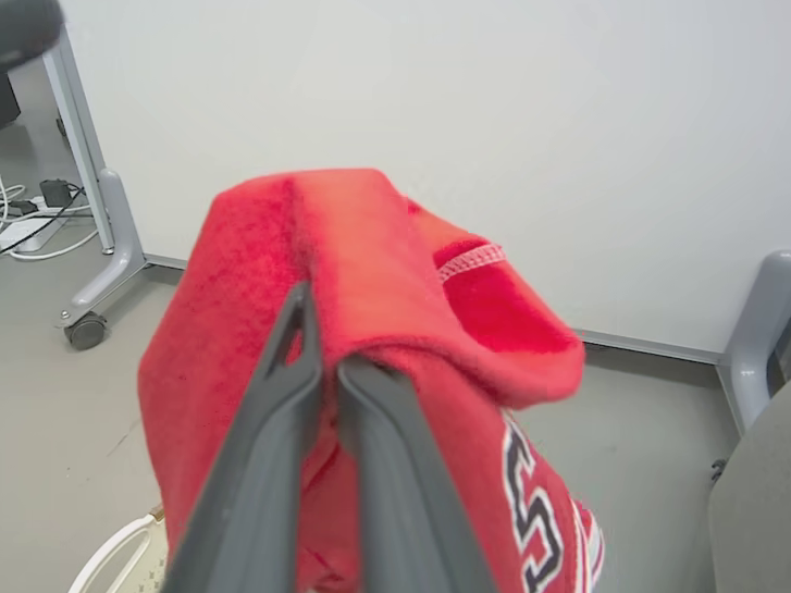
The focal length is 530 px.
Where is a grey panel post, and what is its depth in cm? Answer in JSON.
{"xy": [742, 368], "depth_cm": 66.1}
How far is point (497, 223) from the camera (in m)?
0.698
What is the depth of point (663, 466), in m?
0.644
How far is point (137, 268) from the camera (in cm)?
97.4
